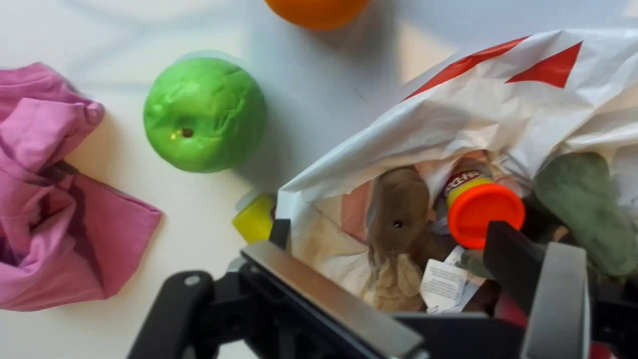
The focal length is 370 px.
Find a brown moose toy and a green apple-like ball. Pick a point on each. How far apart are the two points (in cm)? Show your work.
Brown moose toy: at (398, 215), depth ≈ 26.8 cm
Green apple-like ball: at (204, 114), depth ≈ 22.1 cm
Difference across the image ≈ 14.3 cm
Depth difference = 26.8 - 22.1 = 4.7 cm
Total distance = √(difference across the image² + depth difference²) = √(14.3² + 4.7²) = 15.1 cm
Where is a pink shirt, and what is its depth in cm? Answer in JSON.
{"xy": [65, 215], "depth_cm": 30.9}
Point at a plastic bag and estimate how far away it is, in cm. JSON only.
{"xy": [503, 109], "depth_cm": 24.7}
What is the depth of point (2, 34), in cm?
27.2
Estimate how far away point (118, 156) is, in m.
0.310
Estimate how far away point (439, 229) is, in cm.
28.0
